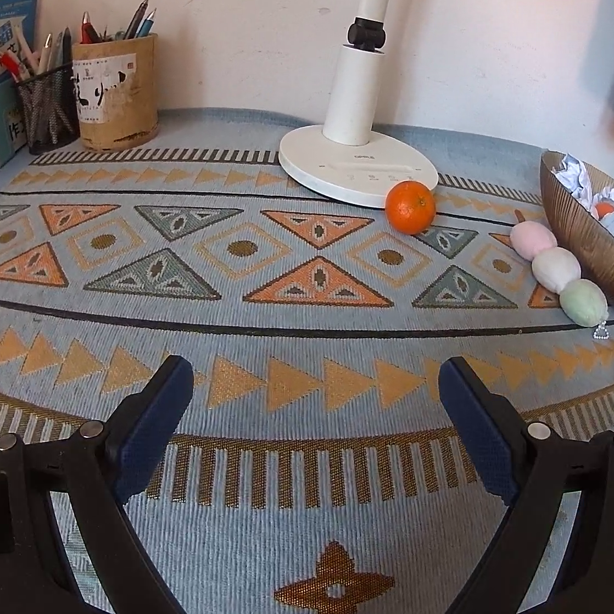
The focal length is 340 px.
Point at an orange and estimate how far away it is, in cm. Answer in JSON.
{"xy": [409, 201], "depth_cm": 23.3}
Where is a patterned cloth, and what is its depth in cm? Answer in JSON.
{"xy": [314, 481], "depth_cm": 11.8}
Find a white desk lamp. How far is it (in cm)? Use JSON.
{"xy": [345, 161], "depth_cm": 29.6}
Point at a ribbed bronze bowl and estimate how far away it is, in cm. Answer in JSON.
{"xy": [595, 253], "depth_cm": 19.5}
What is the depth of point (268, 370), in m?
0.155
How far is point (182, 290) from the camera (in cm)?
18.3
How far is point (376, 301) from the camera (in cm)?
19.8
